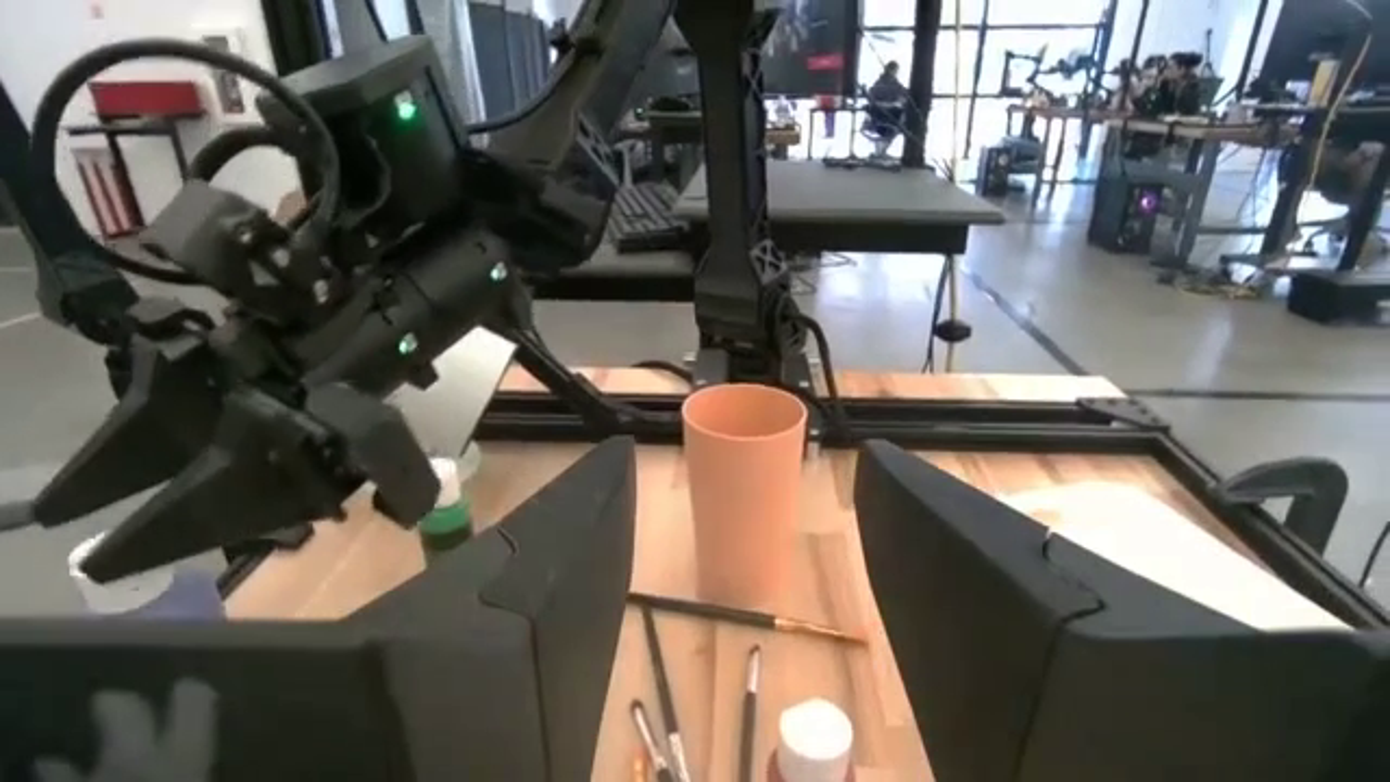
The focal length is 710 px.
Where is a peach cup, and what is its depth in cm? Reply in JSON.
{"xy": [743, 494], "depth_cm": 42.4}
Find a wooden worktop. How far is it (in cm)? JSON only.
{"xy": [880, 687], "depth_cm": 40.1}
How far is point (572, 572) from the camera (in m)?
0.071
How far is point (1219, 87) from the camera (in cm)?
404.5
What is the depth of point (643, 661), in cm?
41.9
